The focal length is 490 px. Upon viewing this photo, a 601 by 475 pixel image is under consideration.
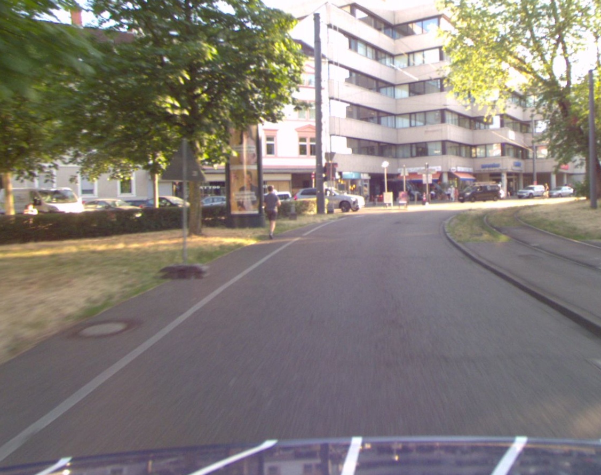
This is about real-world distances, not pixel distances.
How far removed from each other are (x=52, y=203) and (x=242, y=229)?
1319 centimetres

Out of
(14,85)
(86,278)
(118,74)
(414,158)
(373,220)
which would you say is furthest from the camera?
(414,158)

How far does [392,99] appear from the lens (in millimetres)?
60281

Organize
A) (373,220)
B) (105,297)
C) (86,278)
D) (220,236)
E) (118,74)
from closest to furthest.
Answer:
(105,297) < (86,278) < (118,74) < (220,236) < (373,220)

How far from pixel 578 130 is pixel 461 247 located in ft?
72.1

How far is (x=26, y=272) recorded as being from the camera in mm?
9663

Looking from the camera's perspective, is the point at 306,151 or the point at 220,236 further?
the point at 306,151

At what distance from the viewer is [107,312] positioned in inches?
288

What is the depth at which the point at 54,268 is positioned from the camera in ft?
33.9

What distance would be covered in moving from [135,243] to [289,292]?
7928 mm

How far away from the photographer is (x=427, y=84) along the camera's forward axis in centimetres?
6281

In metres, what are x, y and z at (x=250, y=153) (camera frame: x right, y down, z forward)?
(-1.78, -3.24, 18.74)

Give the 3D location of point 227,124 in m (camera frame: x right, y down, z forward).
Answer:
(-1.97, -3.22, 13.74)

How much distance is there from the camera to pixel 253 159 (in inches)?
738

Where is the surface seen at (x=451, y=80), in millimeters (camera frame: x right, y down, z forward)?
(11675, -12020, 35221)

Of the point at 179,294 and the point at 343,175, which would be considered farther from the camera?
the point at 343,175

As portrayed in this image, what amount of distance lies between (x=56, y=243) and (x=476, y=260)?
12.2m

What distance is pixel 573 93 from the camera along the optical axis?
90.3 feet

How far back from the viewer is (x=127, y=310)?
7.43 meters

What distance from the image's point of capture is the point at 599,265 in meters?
9.09

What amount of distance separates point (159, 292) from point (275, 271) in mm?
2503

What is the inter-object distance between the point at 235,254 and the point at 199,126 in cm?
361

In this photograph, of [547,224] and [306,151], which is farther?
[306,151]
